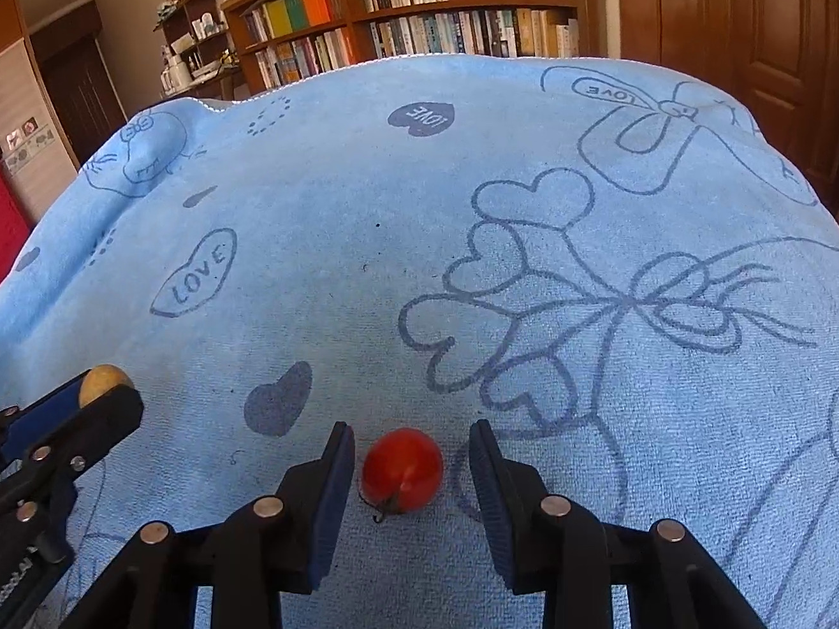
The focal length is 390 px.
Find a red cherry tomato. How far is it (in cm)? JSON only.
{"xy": [401, 477], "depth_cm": 11.2}
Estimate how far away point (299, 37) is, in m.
1.287
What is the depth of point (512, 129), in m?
0.276
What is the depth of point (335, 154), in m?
0.296
